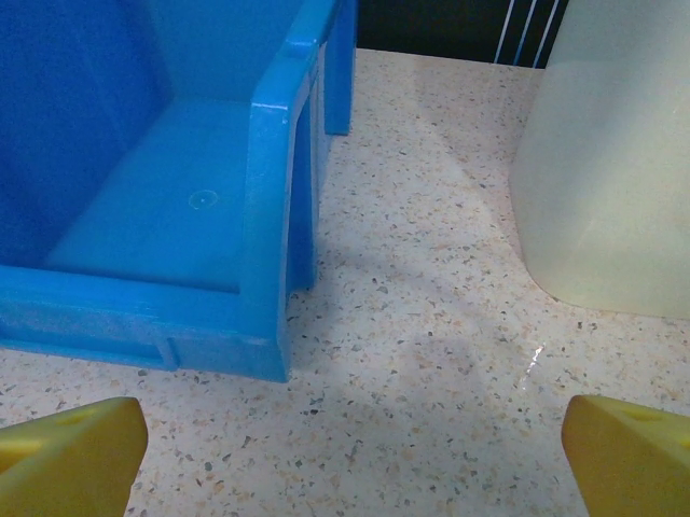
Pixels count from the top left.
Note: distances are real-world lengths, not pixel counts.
Give an estimate of the distance between the spot at (150, 184) and the spot at (171, 364). A rough figure will do.
144 mm

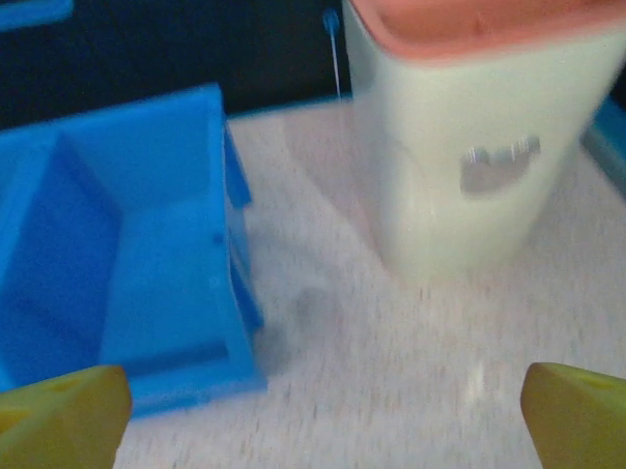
Give an estimate of the distance between the spot at (204, 110) and the spot at (76, 64). A rough figure will do.
232 mm

